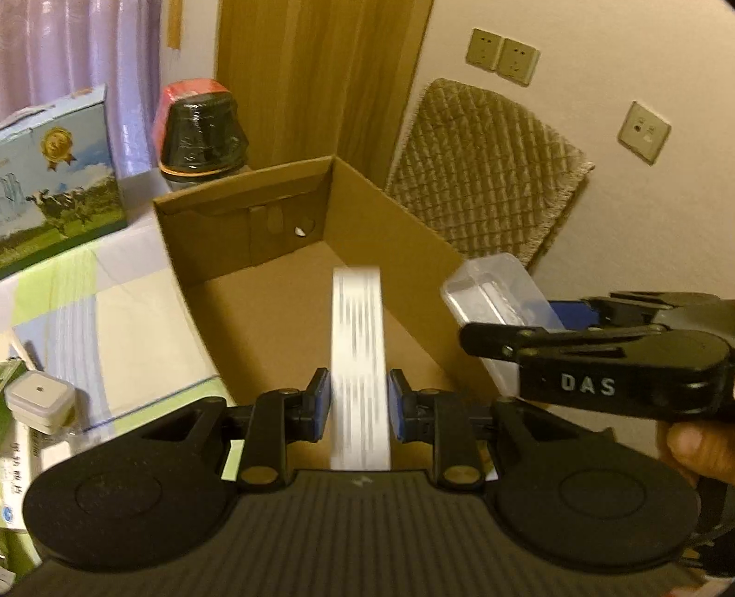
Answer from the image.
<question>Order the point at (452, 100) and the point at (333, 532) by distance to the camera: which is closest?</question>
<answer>point at (333, 532)</answer>
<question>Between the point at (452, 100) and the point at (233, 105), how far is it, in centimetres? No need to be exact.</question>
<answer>49</answer>
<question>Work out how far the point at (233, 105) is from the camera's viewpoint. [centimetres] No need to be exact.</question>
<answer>38</answer>
